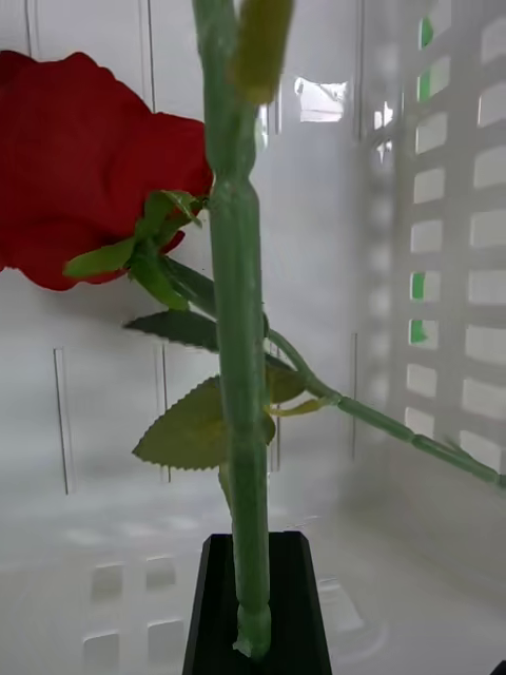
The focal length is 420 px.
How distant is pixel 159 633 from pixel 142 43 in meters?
0.257

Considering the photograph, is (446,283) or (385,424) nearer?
(446,283)

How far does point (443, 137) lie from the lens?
20.0cm

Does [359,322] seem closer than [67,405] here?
No

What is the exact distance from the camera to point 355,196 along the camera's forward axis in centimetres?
22.5

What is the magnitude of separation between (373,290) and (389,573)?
0.470ft

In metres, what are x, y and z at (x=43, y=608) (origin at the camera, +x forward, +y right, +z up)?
(0.179, -0.089, -0.118)

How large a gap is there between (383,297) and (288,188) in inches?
3.21

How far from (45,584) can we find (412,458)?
7.66 inches

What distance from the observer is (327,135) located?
8.52 inches

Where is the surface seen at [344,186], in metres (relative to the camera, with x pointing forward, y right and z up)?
(0.222, 0.052, 0.082)

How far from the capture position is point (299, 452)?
234 millimetres

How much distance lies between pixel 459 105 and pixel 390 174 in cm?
4.6

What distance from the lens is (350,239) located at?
0.227 m

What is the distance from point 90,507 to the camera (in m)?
0.211

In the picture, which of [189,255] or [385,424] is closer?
[189,255]

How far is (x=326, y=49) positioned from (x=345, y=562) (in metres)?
0.258

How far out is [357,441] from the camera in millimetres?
243

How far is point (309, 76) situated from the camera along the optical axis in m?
0.210

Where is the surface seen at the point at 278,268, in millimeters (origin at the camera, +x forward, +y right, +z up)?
(219, 17, 37)

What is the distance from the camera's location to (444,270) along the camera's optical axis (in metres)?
0.205
